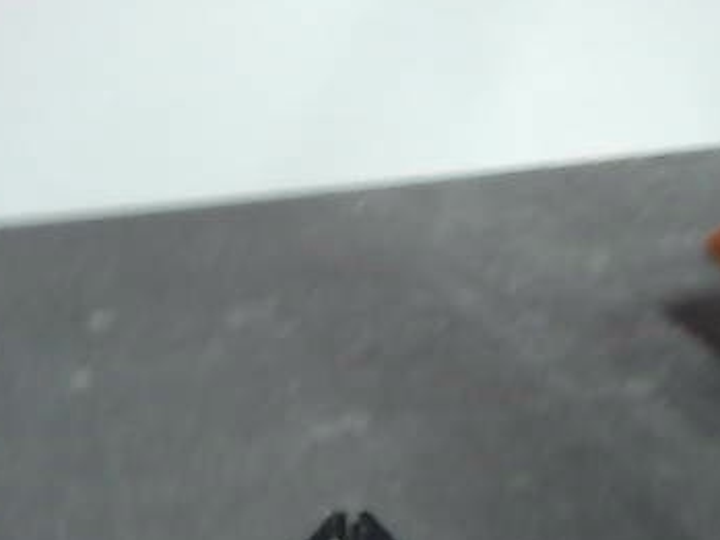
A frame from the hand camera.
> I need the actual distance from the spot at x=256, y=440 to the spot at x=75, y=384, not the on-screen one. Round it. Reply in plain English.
The real-world distance between the spot at x=256, y=440 and the spot at x=75, y=384 is approximately 11 cm.
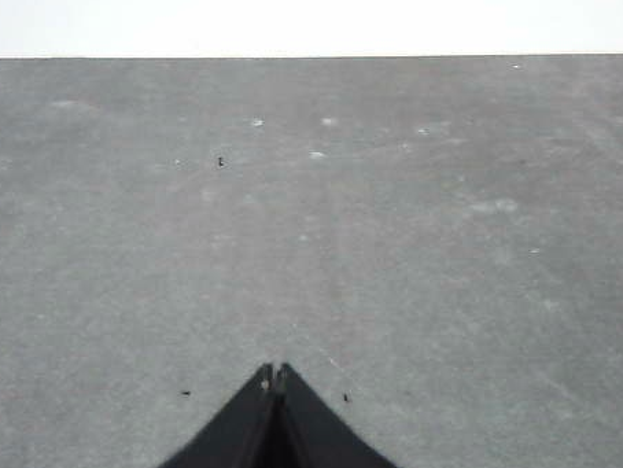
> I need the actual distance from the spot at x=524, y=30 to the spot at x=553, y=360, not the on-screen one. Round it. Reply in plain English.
The real-world distance between the spot at x=524, y=30 and the spot at x=553, y=360 is approximately 52 cm.
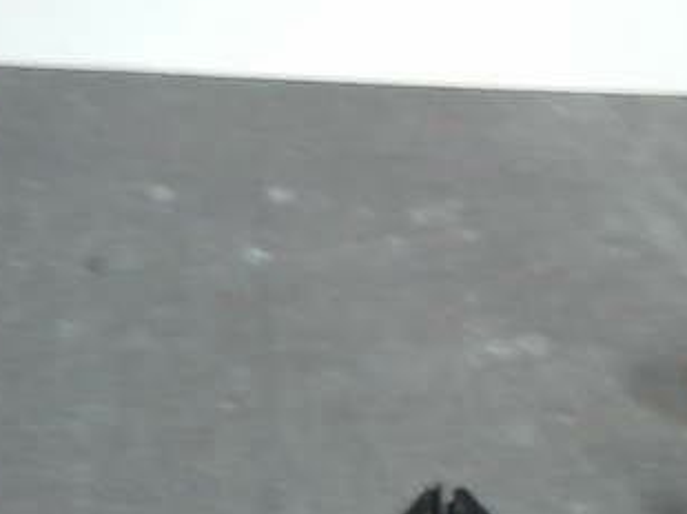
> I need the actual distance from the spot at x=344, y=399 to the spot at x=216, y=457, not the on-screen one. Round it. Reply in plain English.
The real-world distance between the spot at x=344, y=399 and the spot at x=216, y=457 is approximately 6 cm.
